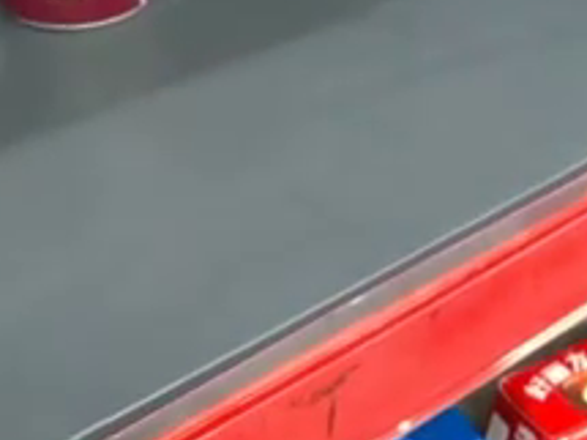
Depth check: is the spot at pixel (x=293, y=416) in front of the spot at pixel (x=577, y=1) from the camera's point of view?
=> yep
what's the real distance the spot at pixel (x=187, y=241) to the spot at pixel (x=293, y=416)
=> 63 millimeters
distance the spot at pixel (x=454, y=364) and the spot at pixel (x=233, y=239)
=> 73 millimeters
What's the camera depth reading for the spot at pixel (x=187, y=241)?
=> 262 millimeters
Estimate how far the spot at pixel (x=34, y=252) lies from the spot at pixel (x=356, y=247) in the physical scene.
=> 92 millimeters
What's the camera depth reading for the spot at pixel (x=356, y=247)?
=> 264 millimeters
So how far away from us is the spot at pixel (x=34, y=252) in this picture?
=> 254 millimeters
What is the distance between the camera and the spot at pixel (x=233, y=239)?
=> 264 millimeters
